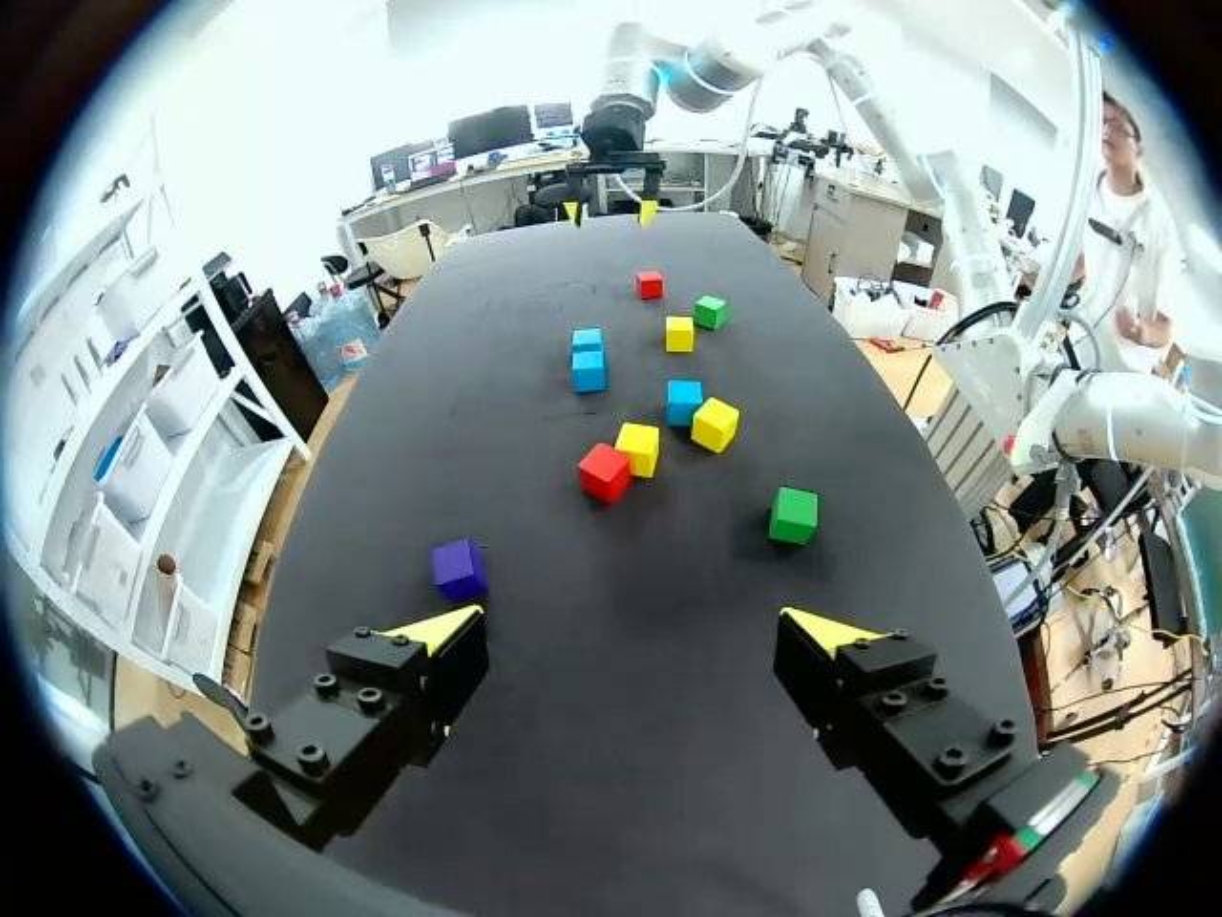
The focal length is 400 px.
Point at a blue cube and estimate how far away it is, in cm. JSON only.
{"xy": [684, 396], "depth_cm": 35.3}
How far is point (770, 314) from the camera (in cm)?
50.1
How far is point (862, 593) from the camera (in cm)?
25.7
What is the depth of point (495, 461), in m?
0.353
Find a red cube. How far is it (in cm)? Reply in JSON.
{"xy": [604, 469], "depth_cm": 30.5}
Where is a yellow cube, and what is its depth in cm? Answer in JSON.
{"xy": [715, 425], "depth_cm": 32.9}
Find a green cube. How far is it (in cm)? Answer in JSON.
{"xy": [795, 507], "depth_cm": 27.6}
